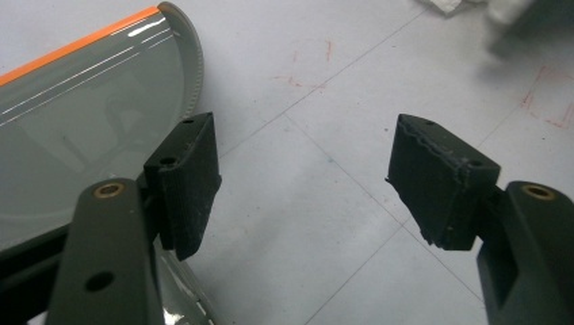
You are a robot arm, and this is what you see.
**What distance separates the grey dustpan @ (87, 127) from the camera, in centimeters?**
17.9 centimeters

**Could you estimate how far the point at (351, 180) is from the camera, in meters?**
0.162 meters

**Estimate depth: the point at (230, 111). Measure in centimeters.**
18.4 centimeters

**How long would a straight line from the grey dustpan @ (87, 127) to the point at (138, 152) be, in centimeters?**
3.9 centimeters

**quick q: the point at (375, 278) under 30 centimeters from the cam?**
yes

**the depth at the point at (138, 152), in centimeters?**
17.1 centimeters

